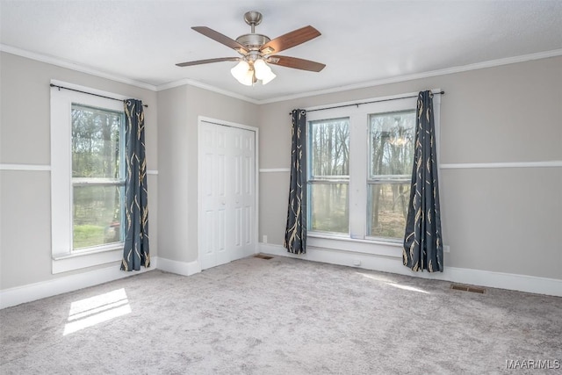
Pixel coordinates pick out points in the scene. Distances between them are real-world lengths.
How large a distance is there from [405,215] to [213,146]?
2.76m

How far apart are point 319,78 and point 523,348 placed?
3447mm

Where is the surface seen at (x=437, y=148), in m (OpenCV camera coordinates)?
(1.88, -0.46, 4.07)

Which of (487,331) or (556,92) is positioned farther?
(556,92)

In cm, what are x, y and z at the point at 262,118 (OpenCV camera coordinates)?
(-30, -113, 558)

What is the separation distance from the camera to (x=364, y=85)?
4.59 metres

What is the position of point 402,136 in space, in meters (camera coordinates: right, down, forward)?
(1.57, -0.66, 4.39)

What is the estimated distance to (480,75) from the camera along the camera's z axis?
3842 millimetres

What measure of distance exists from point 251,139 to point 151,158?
161 centimetres

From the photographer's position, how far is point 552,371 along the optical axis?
2.16m

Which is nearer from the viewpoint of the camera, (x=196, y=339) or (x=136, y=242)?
(x=196, y=339)

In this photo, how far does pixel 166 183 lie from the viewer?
180 inches

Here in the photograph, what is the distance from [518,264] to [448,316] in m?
1.28

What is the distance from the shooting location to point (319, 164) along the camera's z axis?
5.10m

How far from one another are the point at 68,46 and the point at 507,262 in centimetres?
505

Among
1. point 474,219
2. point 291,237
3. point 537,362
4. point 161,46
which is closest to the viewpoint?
point 537,362

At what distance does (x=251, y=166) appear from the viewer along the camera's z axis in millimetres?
5512

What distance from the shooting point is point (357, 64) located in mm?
3844

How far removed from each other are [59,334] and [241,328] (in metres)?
1.44

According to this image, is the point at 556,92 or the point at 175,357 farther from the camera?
the point at 556,92

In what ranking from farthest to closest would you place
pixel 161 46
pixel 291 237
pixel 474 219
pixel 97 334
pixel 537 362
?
pixel 291 237 → pixel 474 219 → pixel 161 46 → pixel 97 334 → pixel 537 362

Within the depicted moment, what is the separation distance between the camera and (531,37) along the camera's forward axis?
311 cm

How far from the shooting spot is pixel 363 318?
300 centimetres
